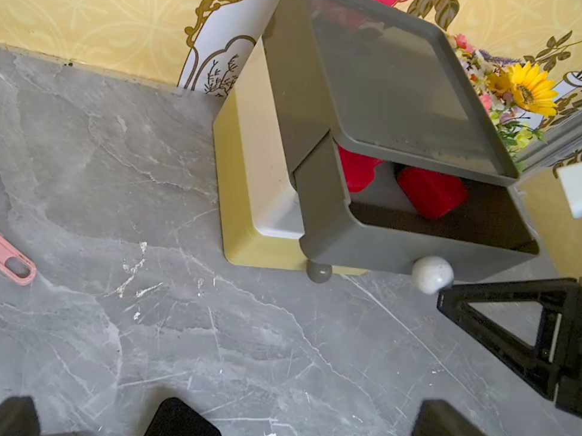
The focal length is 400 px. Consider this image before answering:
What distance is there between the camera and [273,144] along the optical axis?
0.379 metres

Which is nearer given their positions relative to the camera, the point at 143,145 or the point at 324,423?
the point at 324,423

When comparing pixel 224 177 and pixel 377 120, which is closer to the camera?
pixel 377 120

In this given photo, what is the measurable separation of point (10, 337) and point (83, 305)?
63 mm

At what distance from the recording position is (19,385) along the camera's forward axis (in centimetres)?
29.2

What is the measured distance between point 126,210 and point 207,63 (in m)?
0.239

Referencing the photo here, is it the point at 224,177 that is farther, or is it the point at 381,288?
the point at 381,288

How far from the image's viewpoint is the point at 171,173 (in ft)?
1.503

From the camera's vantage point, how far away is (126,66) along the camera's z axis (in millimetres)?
500

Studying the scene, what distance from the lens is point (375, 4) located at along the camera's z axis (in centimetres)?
42.3

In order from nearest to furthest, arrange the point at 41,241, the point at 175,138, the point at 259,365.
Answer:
1. the point at 41,241
2. the point at 259,365
3. the point at 175,138

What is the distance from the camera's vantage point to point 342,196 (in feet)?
0.954

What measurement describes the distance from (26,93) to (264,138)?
0.899ft

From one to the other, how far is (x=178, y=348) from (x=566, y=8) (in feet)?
2.162

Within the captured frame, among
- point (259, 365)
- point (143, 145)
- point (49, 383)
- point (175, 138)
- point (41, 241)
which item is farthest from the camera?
point (175, 138)

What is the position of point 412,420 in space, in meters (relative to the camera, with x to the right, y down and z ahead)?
(0.127, 0.209, 0.488)

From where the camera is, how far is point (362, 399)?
46.4 cm

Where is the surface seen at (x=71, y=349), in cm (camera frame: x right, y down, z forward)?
(-19.0, 10.6, 32.3)

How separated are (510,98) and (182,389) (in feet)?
1.666

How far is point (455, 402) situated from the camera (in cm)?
53.5

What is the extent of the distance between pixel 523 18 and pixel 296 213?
477 millimetres

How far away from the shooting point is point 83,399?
0.313 metres

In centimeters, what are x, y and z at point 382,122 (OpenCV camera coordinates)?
(7.0, -7.2, 33.6)
